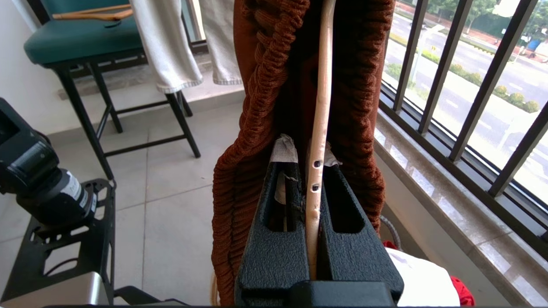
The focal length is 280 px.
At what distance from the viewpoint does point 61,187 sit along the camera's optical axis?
472 millimetres

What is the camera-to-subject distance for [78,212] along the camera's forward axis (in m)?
0.508

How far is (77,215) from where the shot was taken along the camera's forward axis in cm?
50.9

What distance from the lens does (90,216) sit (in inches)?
20.63

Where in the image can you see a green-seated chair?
[82, 40]

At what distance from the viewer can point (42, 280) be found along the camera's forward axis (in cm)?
44.6

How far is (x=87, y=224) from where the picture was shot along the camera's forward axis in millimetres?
526

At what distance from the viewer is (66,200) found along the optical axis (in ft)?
1.587

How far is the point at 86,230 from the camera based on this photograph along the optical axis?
523 mm

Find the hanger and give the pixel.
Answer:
[321,84]

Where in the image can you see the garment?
(258,84)

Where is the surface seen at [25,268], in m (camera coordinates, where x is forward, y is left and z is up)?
(0.463, 0.407, -0.188)

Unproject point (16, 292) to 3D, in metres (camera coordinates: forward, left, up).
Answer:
(0.435, 0.394, -0.213)
